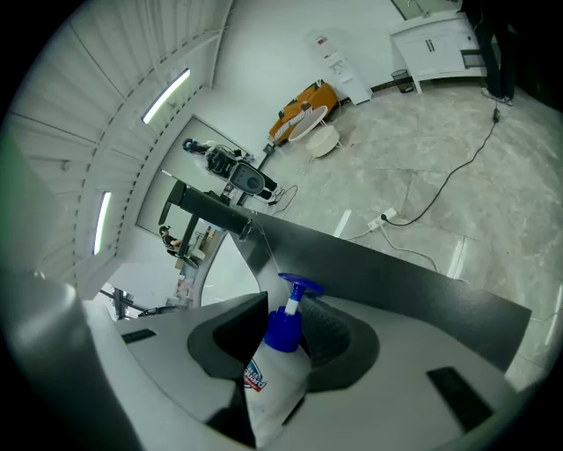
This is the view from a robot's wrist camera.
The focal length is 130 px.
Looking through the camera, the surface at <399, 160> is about 0.83m away.
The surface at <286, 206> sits 1.83m from the camera.
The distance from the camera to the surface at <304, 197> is 1.59m.
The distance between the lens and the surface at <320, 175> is 1.55m.
